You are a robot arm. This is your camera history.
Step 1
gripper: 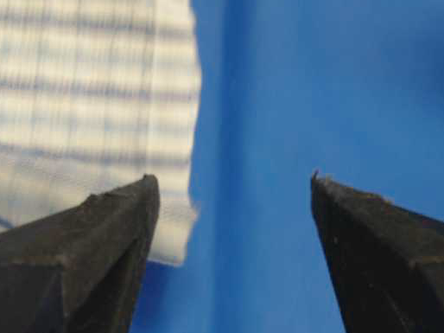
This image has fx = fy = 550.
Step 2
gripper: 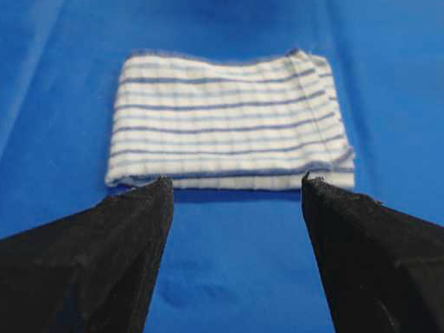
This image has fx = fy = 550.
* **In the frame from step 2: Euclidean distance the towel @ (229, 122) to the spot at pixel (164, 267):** 13.8cm
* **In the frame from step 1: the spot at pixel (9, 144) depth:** 21.1cm
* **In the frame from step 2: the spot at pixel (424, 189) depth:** 41.1cm
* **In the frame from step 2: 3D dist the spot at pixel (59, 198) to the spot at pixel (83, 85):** 12.6cm
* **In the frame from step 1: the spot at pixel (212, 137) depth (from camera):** 23.4cm
